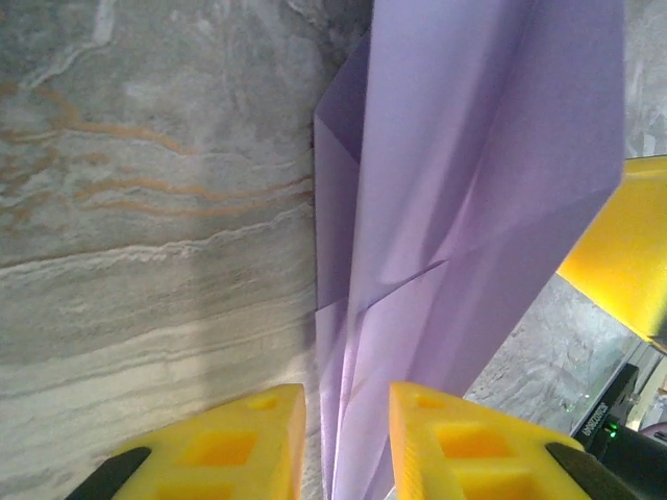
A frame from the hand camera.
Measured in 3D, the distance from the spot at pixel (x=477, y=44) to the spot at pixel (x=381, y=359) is 0.09 m.
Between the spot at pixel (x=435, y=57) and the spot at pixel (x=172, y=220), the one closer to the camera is the spot at pixel (x=172, y=220).
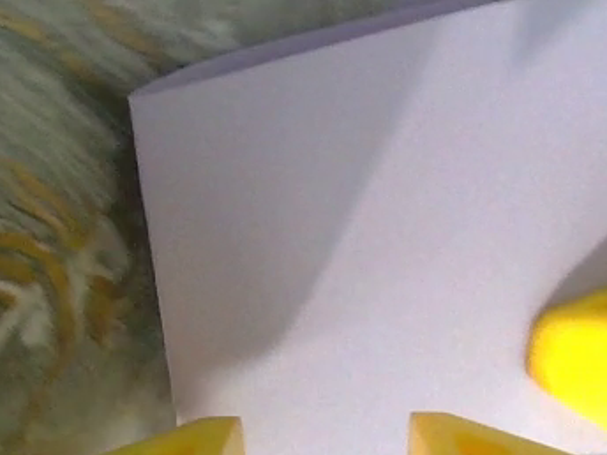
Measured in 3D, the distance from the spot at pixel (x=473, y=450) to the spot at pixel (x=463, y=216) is 0.05 m.
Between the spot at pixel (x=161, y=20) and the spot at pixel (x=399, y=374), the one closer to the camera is the spot at pixel (x=161, y=20).
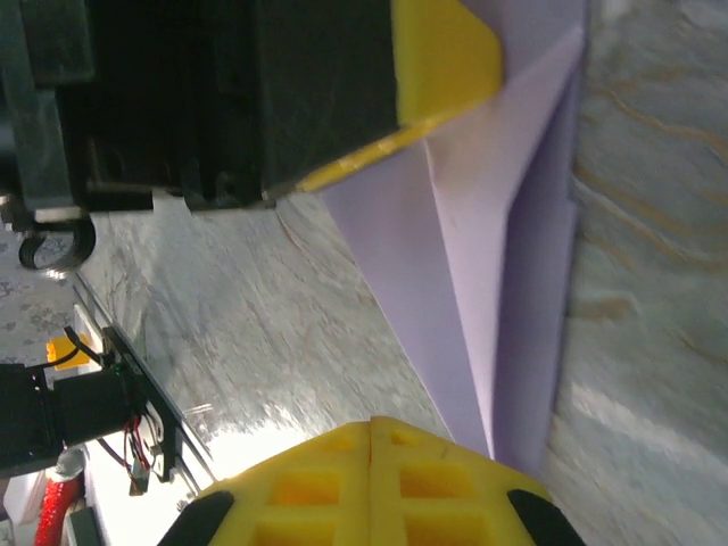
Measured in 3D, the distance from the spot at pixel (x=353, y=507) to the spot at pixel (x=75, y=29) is 0.09 m.
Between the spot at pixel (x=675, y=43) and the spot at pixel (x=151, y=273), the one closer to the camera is the spot at pixel (x=675, y=43).
